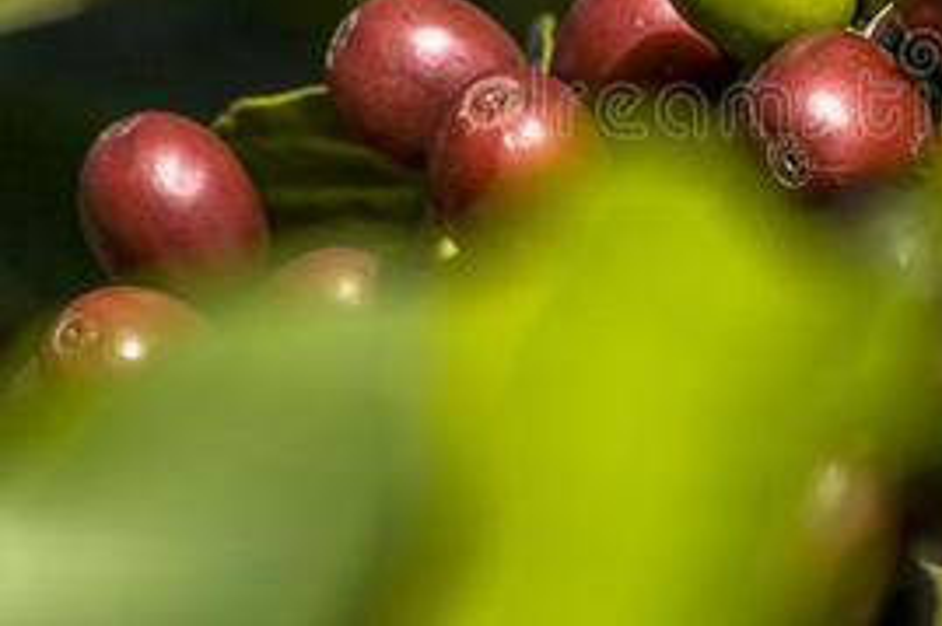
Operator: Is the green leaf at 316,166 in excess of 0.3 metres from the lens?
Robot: yes
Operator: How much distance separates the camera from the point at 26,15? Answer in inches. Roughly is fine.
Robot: roughly 23 inches
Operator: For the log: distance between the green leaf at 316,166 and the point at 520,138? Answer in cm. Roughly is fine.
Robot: roughly 5 centimetres
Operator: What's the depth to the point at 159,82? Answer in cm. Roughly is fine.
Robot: roughly 58 centimetres
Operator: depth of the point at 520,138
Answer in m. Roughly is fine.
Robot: roughly 0.42 metres
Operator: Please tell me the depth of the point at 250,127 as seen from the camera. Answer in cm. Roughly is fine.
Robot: roughly 47 centimetres
